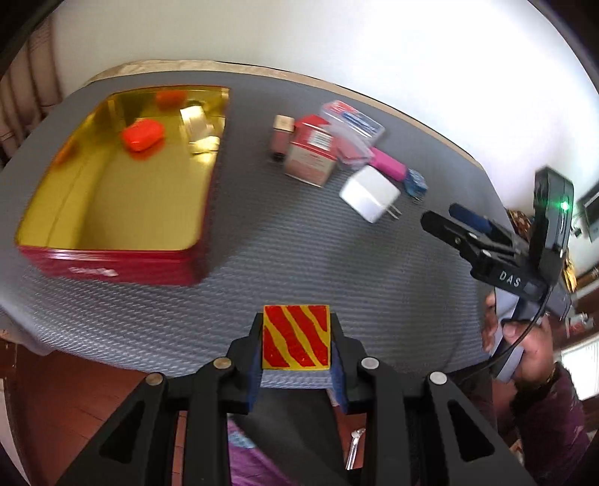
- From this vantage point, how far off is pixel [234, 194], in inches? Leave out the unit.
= 8.2
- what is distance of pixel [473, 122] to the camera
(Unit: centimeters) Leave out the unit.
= 44.3
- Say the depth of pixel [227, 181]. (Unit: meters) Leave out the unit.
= 0.212
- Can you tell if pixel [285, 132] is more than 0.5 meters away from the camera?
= Nope
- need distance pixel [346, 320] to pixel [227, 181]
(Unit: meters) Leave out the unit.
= 0.171
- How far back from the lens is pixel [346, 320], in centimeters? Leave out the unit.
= 18.4
